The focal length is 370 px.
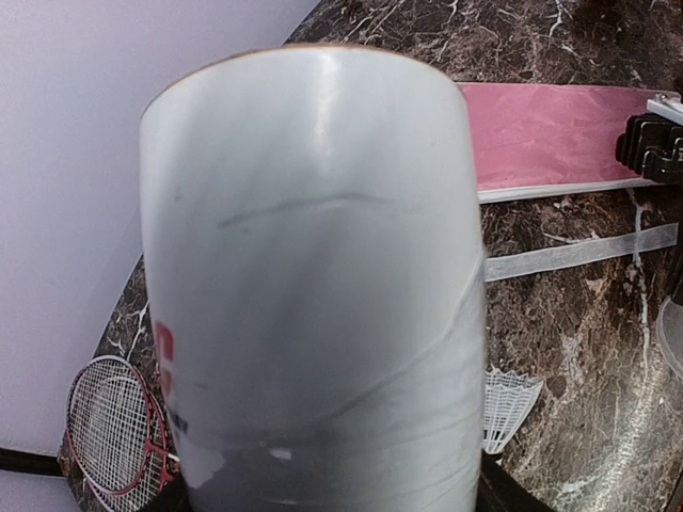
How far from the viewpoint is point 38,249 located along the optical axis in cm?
42.7

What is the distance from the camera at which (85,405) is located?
0.46 m

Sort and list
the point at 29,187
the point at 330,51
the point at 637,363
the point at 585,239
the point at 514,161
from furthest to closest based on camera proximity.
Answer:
the point at 29,187 → the point at 514,161 → the point at 585,239 → the point at 637,363 → the point at 330,51

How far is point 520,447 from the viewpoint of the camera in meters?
0.22

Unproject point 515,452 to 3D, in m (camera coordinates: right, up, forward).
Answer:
(0.134, -0.142, 0.218)

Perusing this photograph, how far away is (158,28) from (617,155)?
0.62 meters

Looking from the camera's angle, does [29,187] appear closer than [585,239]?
No

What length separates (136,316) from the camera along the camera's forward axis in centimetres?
48.5

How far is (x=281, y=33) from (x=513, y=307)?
0.68 meters

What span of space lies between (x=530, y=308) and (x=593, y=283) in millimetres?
58

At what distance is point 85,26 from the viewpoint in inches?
14.86

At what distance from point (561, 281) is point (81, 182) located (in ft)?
2.02

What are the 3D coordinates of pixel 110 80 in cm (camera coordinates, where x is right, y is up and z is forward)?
(-33.7, 26.9, 44.2)

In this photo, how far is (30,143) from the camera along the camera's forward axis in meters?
0.38

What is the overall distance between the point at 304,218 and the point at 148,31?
0.61 m

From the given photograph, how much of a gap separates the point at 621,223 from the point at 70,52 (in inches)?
27.18

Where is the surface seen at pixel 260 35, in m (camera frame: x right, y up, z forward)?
(-0.139, 0.433, 0.617)

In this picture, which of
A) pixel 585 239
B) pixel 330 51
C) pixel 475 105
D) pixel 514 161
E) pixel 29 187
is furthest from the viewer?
pixel 29 187

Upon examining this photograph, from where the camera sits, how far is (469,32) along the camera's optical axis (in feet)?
1.36

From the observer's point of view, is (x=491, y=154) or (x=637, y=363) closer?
(x=637, y=363)

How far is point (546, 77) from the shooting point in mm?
329

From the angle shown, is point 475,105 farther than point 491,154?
Yes

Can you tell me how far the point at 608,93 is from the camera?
28.2 centimetres
